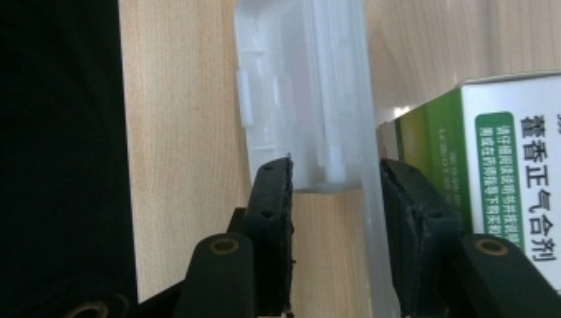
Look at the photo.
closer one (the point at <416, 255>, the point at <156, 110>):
The point at <416, 255>.
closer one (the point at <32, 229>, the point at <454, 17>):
The point at <454, 17>.
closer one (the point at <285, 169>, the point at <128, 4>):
The point at <285, 169>.
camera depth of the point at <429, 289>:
7.4 cm.
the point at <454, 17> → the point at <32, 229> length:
27.9 cm.
